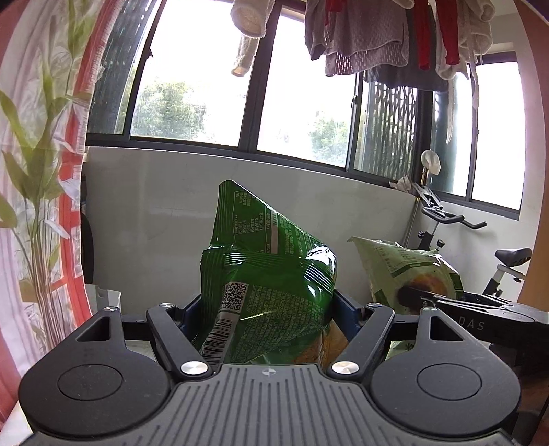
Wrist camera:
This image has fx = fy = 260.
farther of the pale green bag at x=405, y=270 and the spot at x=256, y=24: the spot at x=256, y=24
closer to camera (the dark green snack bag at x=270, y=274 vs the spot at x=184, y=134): the dark green snack bag at x=270, y=274
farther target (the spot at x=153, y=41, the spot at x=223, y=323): the spot at x=153, y=41
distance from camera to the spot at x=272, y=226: 13.0 cm
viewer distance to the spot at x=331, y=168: 163.6 cm
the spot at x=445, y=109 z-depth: 163.3 cm
